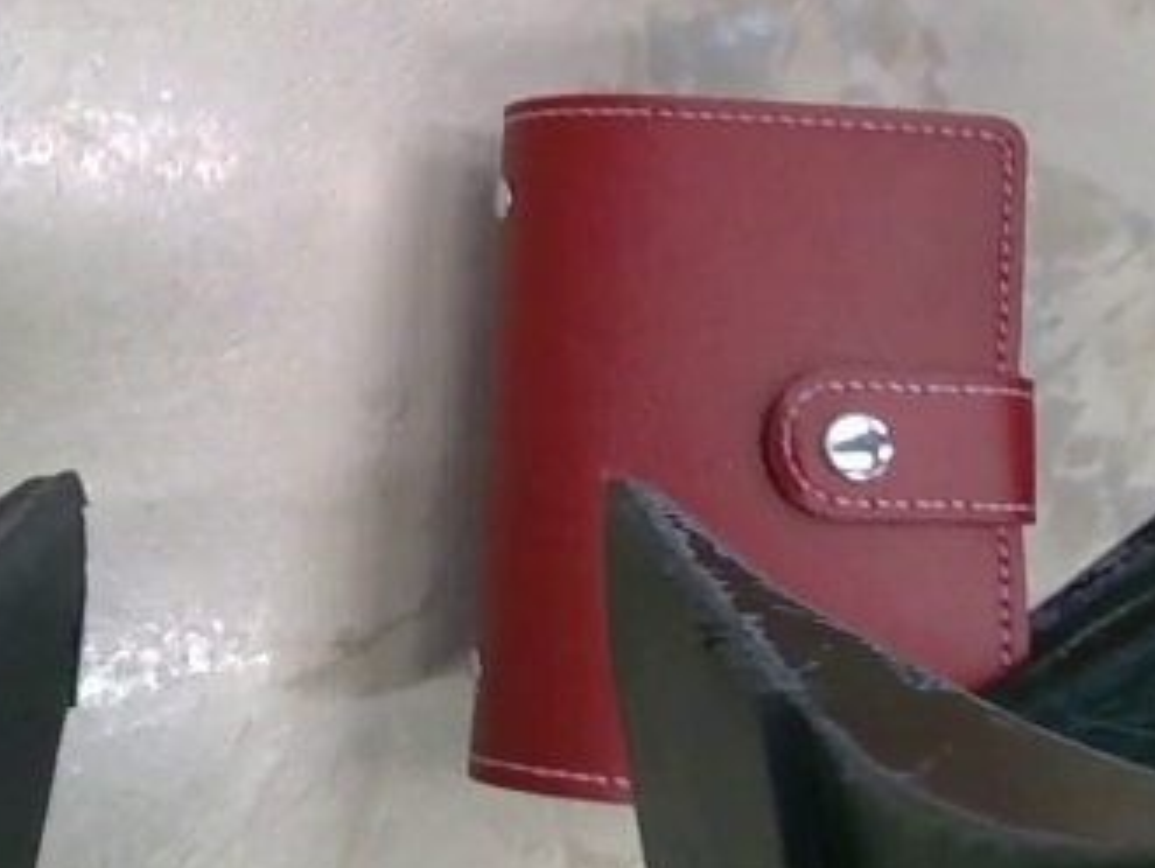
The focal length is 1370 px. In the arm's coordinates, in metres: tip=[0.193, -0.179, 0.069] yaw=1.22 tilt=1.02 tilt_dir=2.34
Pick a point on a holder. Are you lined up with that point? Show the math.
Holder: at (761, 432)
Where the gripper would land if lowered straight down: (113, 464)
Offset right in the picture ≈ 0.074 m
Offset up in the picture ≈ 0.005 m
Picture right, in the arm's axes = (cos(yaw), sin(yaw)) = (cos(1.22), sin(1.22)) = (0.344, 0.939)
Picture up, in the arm's axes = (-sin(yaw), cos(yaw)) = (-0.939, 0.344)
Move = offset right × picture right + offset up × picture up = 0.074 × (0.344, 0.939) + 0.005 × (-0.939, 0.344) = (0.021, 0.071) m
Goal = tip + move = (0.193, -0.179) + (0.021, 0.071) = (0.214, -0.108) m
Length of the move = √(0.021² + 0.071²) = 0.074 m
Lined up (within 0.02 m)? 0.074 ≥ 0.02, so no
